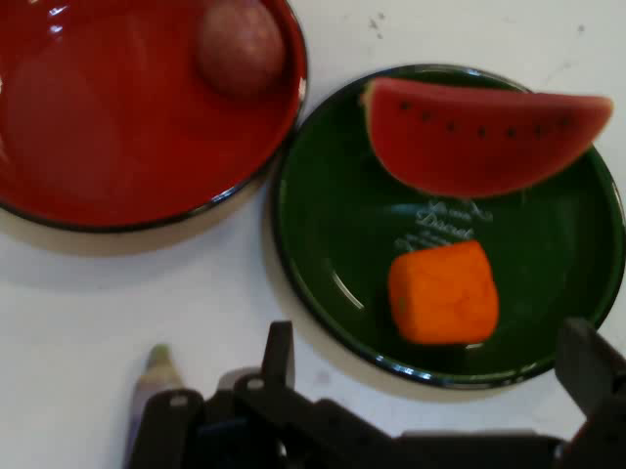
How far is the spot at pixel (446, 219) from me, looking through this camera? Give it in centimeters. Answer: 39.8 cm.
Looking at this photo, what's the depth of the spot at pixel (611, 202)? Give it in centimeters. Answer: 38.0 cm.
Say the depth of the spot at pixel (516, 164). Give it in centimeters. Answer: 37.0 cm.
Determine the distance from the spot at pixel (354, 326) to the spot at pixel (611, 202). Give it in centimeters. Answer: 18.4 cm.
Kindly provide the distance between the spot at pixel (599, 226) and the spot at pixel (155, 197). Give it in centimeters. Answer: 28.8 cm.
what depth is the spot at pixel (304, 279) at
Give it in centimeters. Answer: 35.0 cm.
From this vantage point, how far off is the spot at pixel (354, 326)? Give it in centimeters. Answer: 35.2 cm.
